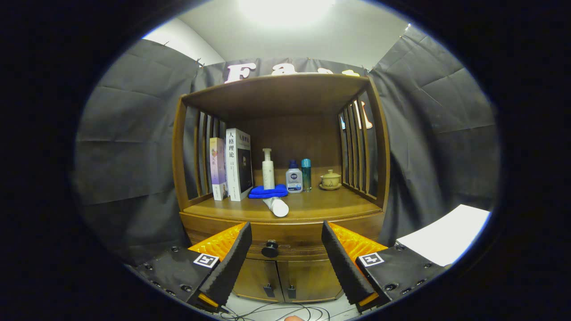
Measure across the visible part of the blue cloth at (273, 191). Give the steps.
Real span ~ 12.9 cm
Edge pixels: (250, 193), (287, 190)
Span in pixels = sqrt((287 - 250)**2 + (193 - 190)**2) = 37 px
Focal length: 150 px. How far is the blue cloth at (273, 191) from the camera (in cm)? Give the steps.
Depth = focal length * real span / span in pixels = 150 * 12.9 / 37 = 52.3 cm
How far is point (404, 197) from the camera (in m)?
0.775
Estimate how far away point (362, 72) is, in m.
1.140
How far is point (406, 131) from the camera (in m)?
0.806
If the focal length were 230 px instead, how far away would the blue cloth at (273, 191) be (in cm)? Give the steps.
Depth = focal length * real span / span in pixels = 230 * 12.9 / 37 = 80.2 cm
